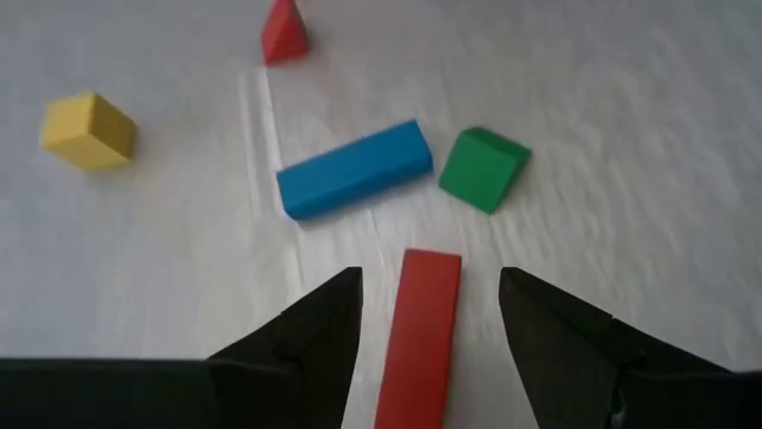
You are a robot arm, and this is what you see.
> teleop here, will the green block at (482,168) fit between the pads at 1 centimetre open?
No
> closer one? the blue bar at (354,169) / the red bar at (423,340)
The red bar
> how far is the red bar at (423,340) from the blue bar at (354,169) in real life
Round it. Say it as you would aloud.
Eight centimetres
